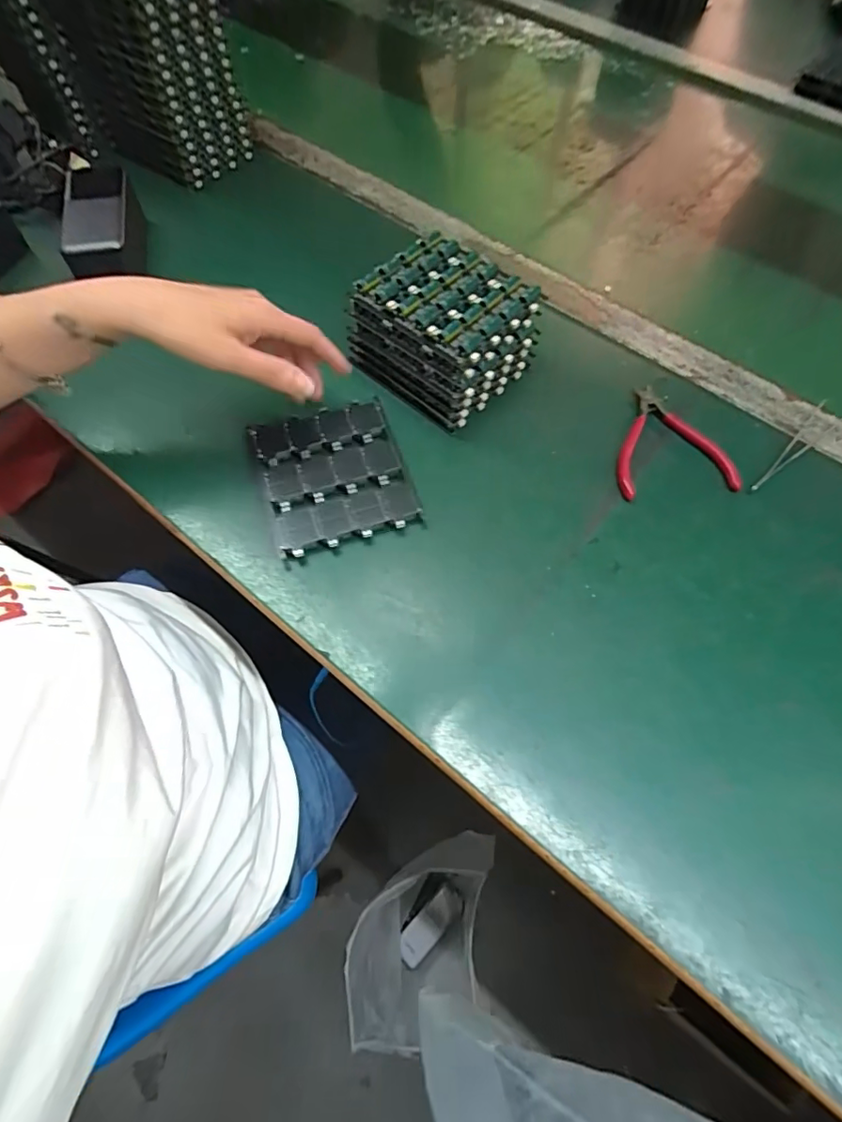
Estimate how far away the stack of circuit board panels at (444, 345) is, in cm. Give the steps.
Edge pixels: (366, 274), (519, 378)
Real size across the line of sight ≈ 15.4 cm
Apparent size = √((519 - 366)² + (378 - 274)²) = 185 px
Focal length ≈ 520 px
Distance = focal length · real size / apparent size = 520 · 15.4 / 185 = 43.3 cm
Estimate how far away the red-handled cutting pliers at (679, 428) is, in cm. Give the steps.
Edge pixels: (615, 475), (740, 476)
Real size across the line of sight ≈ 10.2 cm
Apparent size = √((740 - 615)² + (476 - 475)²) = 125 px
Distance = focal length · real size / apparent size = 520 · 10.2 / 125 = 42.4 cm
